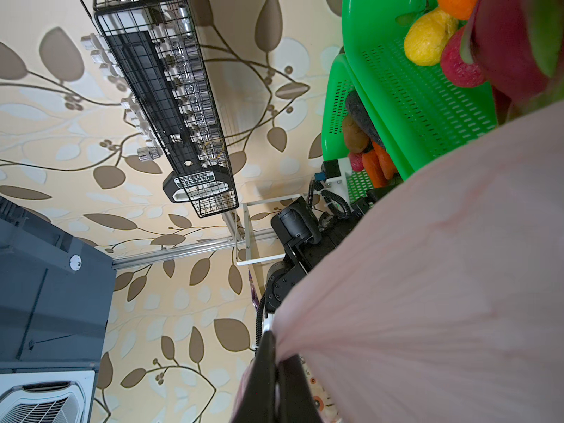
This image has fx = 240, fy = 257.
Operator: The brown potato located at (354, 138) vs the spot at (435, 112): how much deeper into the scene is the first?
Robot: Approx. 21.8 centimeters
Operator: Can you tell if the spot at (541, 54) is more than 30 centimeters away from the camera? Yes or no?
Robot: No
Operator: The spot at (106, 87) — depth?
Robot: Approx. 42.8 centimeters
Operator: What's the depth to the spot at (74, 173)?
Robot: Approx. 57.4 centimeters
Operator: Estimate the distance from the camera to the spot at (74, 46).
Robot: Approx. 36.8 centimeters
